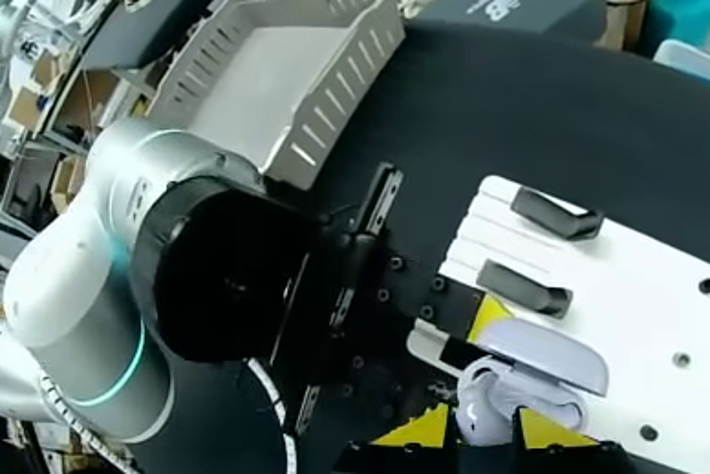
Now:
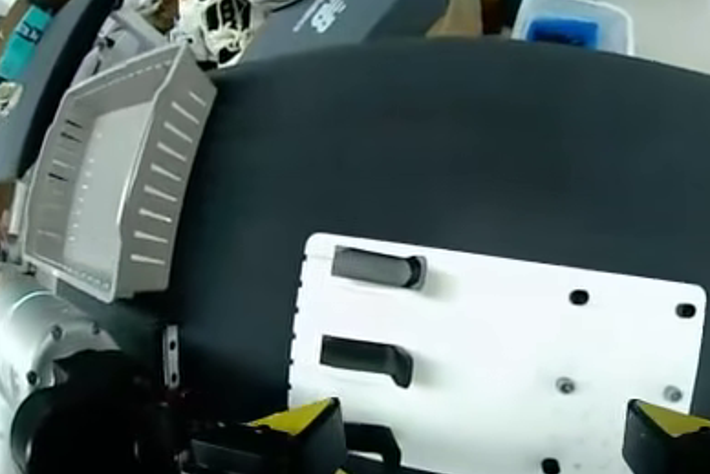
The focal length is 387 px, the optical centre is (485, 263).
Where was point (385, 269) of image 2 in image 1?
[557, 219]
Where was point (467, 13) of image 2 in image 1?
[613, 45]
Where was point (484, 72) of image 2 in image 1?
[656, 89]
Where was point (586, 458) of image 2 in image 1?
[680, 433]
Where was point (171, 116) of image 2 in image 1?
[366, 39]
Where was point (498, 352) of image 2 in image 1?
[633, 315]
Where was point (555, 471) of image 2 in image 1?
[652, 438]
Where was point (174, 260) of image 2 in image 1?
[325, 168]
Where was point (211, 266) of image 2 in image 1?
[369, 180]
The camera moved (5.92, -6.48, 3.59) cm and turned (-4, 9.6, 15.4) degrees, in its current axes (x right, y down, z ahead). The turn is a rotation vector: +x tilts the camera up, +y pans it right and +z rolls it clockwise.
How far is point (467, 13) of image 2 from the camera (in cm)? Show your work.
In image 1: (613, 45)
Lens distortion: too large to triangulate
Depth ≈ 76.2 cm
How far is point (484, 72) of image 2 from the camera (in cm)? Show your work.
In image 1: (656, 89)
Lens distortion: too large to triangulate
Depth ≈ 28.9 cm
